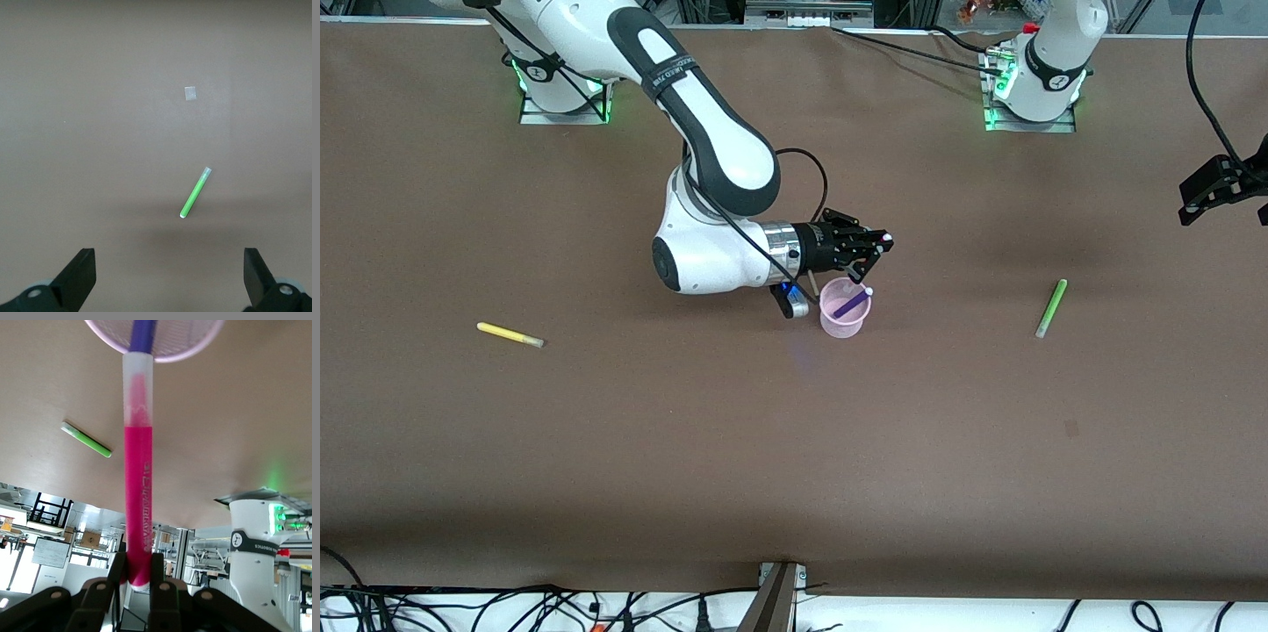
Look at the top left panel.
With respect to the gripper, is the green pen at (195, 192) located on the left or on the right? The green pen at (195, 192)? right.
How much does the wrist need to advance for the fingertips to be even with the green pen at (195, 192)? About 0.412 metres.
